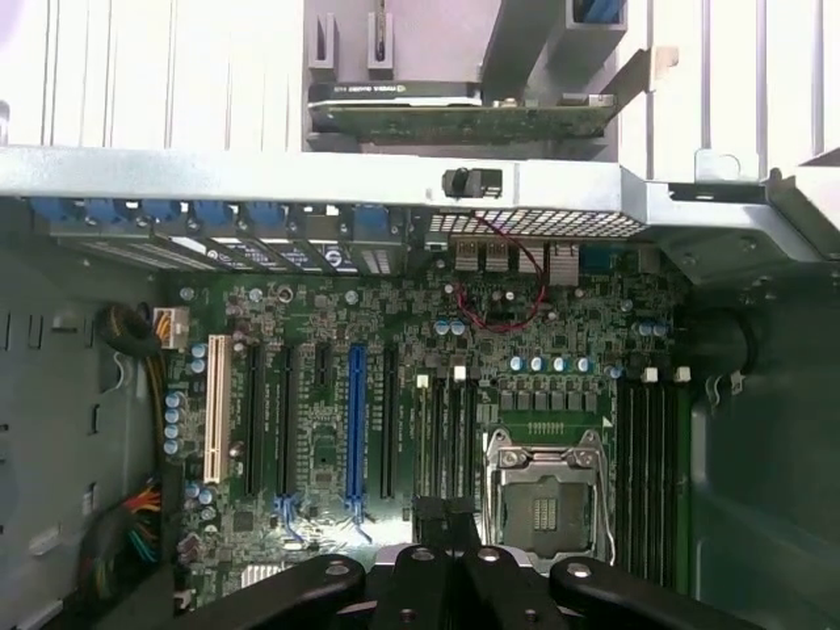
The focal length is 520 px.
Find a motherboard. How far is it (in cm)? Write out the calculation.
Pixel: (334, 399)
Edges: (166, 440), (618, 411)
Apparent size = sqrt((618 - 166)**2 + (440 - 411)**2) = 453 px
Physical size ~ 27.5 cm
Depth = focal length * physical size / apparent size = 520 * 27.5 / 453 = 31.6 cm
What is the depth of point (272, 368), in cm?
31.5
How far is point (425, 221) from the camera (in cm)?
25.9
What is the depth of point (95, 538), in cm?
24.5
